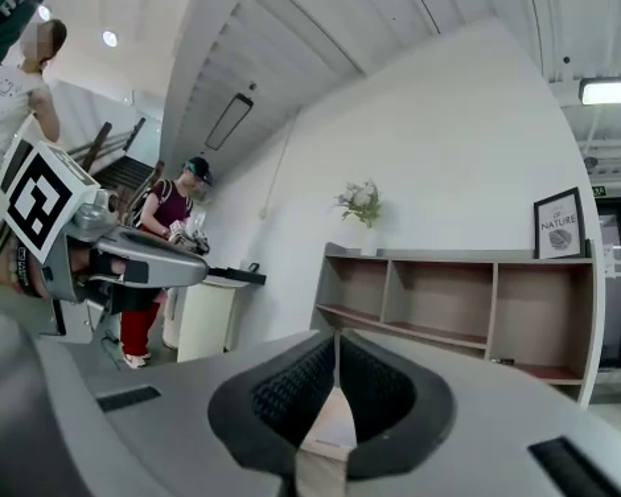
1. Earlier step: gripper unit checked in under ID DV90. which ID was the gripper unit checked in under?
It was checked in under DV90.
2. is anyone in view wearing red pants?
Yes, the person standing on the left is.
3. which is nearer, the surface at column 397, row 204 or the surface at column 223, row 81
the surface at column 397, row 204
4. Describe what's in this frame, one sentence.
A gripper's dark padded jaws hold a pale, flat-looking item in a white-walled room with an open shelf unit, a vase of flowers and a framed print, while people and another device with a black-and-white marker are on the left.
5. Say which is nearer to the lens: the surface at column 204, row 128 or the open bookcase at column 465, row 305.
the open bookcase at column 465, row 305
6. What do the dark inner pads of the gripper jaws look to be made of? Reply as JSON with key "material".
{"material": "rubber"}
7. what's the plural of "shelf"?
It's "shelves".
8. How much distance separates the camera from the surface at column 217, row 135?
~225 cm
